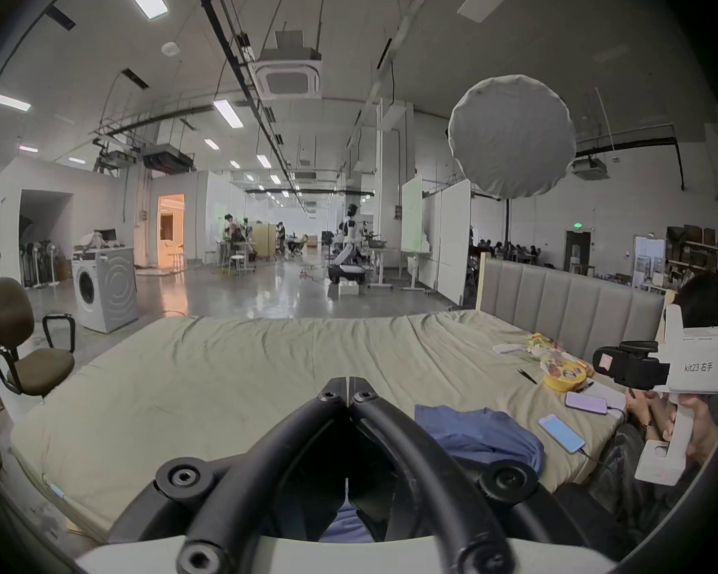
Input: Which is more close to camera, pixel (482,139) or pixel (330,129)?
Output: Pixel (482,139)
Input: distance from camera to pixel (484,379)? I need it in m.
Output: 0.69 metres
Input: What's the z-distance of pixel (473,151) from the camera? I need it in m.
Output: 1.19 metres
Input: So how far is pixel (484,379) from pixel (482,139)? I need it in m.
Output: 1.29 metres
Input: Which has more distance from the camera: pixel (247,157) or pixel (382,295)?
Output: Pixel (247,157)
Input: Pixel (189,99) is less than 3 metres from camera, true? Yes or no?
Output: No
